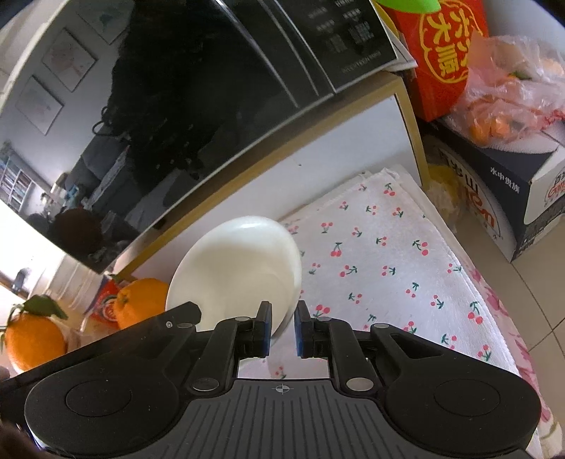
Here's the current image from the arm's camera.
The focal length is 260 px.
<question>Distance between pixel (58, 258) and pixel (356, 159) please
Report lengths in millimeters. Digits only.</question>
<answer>464</answer>
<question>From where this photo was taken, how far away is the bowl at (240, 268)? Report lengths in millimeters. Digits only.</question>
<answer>188</answer>
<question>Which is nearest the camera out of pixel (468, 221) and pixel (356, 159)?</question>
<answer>pixel (356, 159)</answer>
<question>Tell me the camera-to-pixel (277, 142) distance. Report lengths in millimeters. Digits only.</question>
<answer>295</answer>
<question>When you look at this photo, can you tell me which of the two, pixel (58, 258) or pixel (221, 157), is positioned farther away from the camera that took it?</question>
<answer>pixel (58, 258)</answer>
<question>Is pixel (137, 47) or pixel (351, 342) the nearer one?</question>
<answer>pixel (351, 342)</answer>
